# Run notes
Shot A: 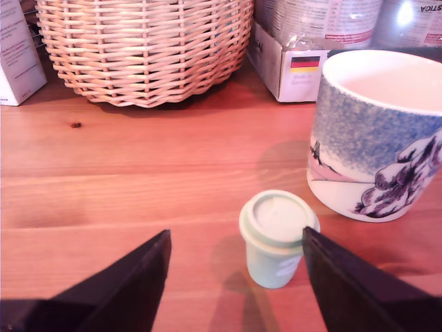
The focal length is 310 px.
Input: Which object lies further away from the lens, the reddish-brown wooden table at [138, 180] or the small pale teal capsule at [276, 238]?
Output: Of the two, the reddish-brown wooden table at [138, 180] and the small pale teal capsule at [276, 238], the farther is the reddish-brown wooden table.
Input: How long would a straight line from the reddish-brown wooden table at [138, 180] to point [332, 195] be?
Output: The direct distance between the reddish-brown wooden table at [138, 180] and point [332, 195] works out to 132 millimeters.
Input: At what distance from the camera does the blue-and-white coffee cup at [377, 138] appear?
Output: In camera coordinates, the blue-and-white coffee cup at [377, 138] has a depth of 159 millimeters.
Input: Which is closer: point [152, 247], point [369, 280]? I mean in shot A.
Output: Weighing point [152, 247] against point [369, 280] for camera distance, the nearer is point [369, 280].
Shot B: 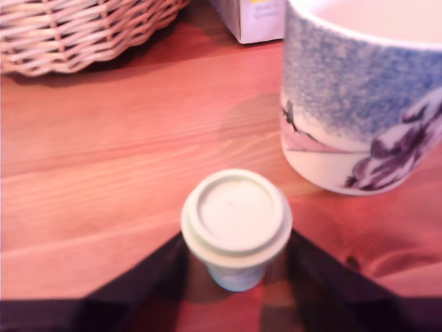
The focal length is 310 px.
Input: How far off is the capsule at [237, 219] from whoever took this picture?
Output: The range from the camera to the capsule at [237, 219] is 95 millimeters.
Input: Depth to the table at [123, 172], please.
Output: The distance between the lens and the table at [123, 172] is 170 millimeters.
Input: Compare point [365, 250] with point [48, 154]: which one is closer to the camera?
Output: Comparing how far point [365, 250] and point [48, 154] are from the camera, the nearer is point [365, 250].
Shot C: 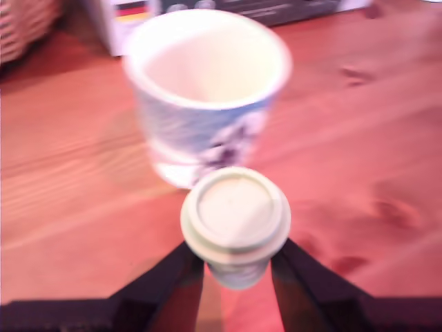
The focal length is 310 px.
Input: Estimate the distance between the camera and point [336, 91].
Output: From the look of it, point [336, 91] is 280 millimeters from the camera.
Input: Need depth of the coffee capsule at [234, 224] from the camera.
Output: The camera depth at the coffee capsule at [234, 224] is 92 millimeters.
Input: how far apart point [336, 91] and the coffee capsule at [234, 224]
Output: From point [336, 91] to the coffee capsule at [234, 224] it is 229 millimeters.
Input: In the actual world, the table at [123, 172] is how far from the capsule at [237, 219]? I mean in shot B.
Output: The distance separating the table at [123, 172] and the capsule at [237, 219] is roughly 95 millimeters.
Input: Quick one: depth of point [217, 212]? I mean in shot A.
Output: The picture puts point [217, 212] at a depth of 201 millimeters.
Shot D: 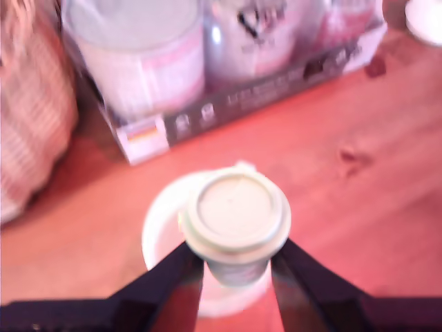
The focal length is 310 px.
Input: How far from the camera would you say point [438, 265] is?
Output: The camera is separated from point [438, 265] by 264 millimeters.
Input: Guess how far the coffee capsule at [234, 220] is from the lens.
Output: From the lens, the coffee capsule at [234, 220] is about 93 millimeters away.
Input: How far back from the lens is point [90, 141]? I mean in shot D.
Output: Point [90, 141] is at a depth of 315 millimeters.
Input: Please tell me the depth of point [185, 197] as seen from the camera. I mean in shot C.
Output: Point [185, 197] is at a depth of 202 millimeters.
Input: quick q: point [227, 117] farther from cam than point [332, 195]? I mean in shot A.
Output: Yes
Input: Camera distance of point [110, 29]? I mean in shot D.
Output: In camera coordinates, point [110, 29] has a depth of 224 millimeters.
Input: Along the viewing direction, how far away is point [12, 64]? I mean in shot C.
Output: Point [12, 64] sits 259 millimeters from the camera.
